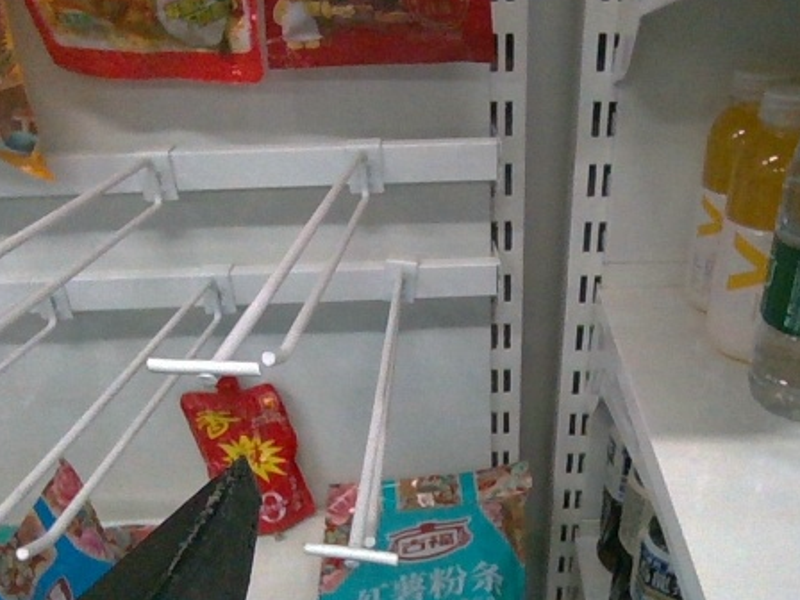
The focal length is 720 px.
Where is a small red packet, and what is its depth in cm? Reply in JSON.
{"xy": [236, 424], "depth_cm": 64.1}
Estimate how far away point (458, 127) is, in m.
0.54
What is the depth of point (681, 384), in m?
0.48
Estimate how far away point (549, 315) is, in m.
0.65
